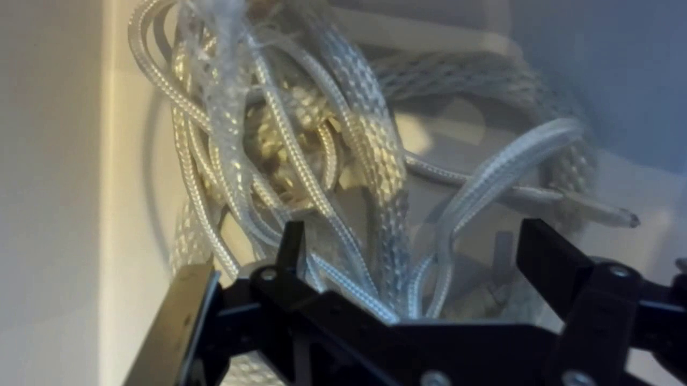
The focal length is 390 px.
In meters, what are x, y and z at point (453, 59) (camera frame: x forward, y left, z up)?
(0.169, -0.047, 0.058)

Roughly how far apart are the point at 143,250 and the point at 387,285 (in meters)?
0.133

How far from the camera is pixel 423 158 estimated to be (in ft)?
0.588

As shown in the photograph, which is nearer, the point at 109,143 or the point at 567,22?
the point at 567,22

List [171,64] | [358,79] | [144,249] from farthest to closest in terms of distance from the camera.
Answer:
1. [144,249]
2. [171,64]
3. [358,79]

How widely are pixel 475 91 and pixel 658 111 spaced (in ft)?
0.256

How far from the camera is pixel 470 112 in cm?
17.5

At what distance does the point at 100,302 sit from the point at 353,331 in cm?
19.4

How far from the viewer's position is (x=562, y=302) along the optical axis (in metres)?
0.128

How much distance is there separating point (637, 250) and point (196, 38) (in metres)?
0.216

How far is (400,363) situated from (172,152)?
0.537 ft

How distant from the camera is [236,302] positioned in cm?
11.0

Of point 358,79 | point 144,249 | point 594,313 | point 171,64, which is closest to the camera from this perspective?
point 594,313

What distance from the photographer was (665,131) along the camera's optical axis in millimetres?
168

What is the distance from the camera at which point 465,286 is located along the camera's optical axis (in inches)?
7.27

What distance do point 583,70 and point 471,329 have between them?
134 millimetres

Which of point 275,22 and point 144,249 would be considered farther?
point 144,249

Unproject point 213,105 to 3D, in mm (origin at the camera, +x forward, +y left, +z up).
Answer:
(161, 53, 36)

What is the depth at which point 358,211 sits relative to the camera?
6.97 inches

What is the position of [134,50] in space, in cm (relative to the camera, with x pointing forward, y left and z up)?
(17.2, 9.1, 6.3)

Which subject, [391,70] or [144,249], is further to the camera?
[144,249]

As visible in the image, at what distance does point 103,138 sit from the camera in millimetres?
198

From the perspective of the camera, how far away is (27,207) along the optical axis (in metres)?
0.167
